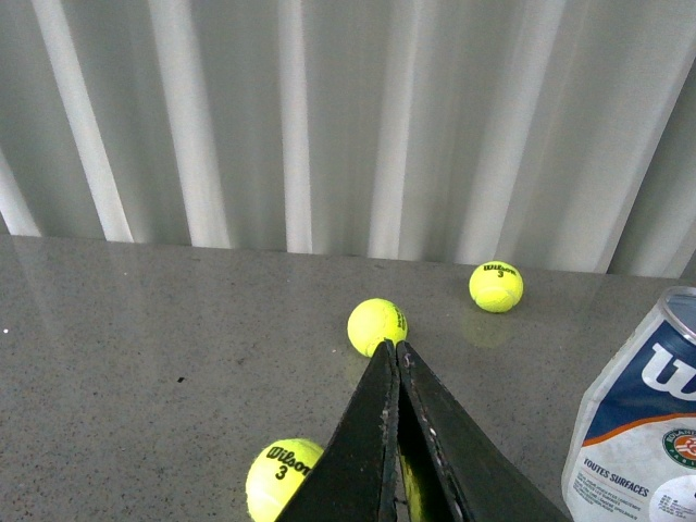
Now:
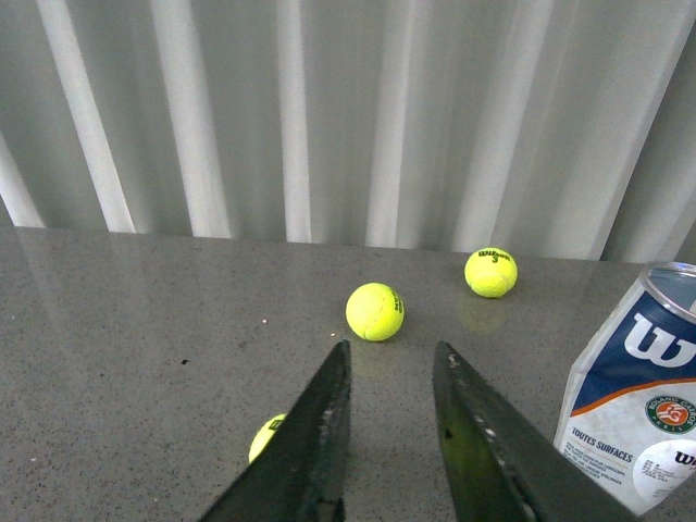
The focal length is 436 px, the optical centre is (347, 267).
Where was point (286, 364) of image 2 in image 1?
[285, 382]
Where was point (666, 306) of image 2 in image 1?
[686, 336]
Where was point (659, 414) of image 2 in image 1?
[677, 448]
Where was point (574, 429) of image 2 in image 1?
[586, 459]
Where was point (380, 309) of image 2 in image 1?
[382, 326]
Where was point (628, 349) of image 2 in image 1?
[645, 380]
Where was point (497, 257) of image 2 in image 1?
[503, 271]
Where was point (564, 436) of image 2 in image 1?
[576, 466]
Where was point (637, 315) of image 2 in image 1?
[656, 346]
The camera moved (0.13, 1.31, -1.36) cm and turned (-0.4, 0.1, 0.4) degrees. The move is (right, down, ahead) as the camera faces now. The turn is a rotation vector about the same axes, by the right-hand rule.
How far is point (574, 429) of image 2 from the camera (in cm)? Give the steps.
Match in image 1: (586, 459)
Lens distortion: small
With the camera's turn undone = (586, 459) rotated by (0.4, -0.1, -0.4) degrees = (586, 454)
Parallax in y = 454 - 429 = 25 px
Pixels from centre = 454 - 267 = 187 px
Depth = (focal length * move down - pixels from centre * move ahead) / parallax = (436 * 1.31 - 187 * (-1.36)) / 25 = (571.16 - (-254.32)) / 25 = 825.48 / 25 = 33.0 cm
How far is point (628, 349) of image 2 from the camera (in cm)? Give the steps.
Match in image 1: (645, 380)
Lens distortion: small
With the camera's turn undone = (645, 380) rotated by (0.4, -0.1, -0.4) degrees = (644, 375)
Parallax in y = 375 - 349 = 26 px
Pixels from centre = 375 - 267 = 108 px
Depth = (focal length * move down - pixels from centre * move ahead) / parallax = (436 * 1.31 - 108 * (-1.36)) / 26 = (571.16 - (-146.88)) / 26 = 718.04 / 26 = 27.6 cm
